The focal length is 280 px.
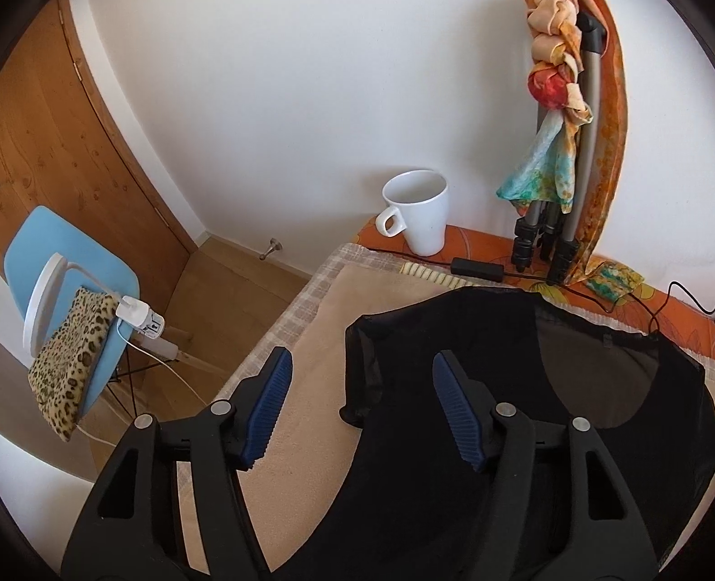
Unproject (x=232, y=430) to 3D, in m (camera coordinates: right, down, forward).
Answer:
(-0.036, 0.041, 0.068)

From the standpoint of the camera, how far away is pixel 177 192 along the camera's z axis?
111.2 cm

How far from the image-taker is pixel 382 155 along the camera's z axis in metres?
0.371

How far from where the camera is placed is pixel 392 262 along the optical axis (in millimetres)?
379

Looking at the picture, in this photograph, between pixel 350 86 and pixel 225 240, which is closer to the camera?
pixel 350 86

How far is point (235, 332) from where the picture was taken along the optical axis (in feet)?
2.869

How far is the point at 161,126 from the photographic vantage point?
68.9cm

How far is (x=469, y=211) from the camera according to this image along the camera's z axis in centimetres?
36.1

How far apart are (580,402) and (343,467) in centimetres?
23.5

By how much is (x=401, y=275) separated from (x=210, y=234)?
4.280 ft

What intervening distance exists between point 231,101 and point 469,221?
1.698 ft

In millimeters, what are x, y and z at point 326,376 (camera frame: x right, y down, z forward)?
(-34, 95, 296)

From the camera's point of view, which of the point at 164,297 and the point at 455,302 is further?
the point at 164,297

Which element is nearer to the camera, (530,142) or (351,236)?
(530,142)

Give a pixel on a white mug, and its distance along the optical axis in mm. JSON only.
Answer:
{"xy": [418, 212], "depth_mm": 305}

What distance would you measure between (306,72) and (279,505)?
1.776 ft

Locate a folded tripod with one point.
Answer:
[591,95]

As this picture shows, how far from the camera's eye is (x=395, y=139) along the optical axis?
1.101 ft

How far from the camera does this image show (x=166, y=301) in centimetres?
112.9

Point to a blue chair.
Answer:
[72,287]

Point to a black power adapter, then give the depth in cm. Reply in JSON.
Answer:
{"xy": [477, 269], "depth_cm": 31.9}
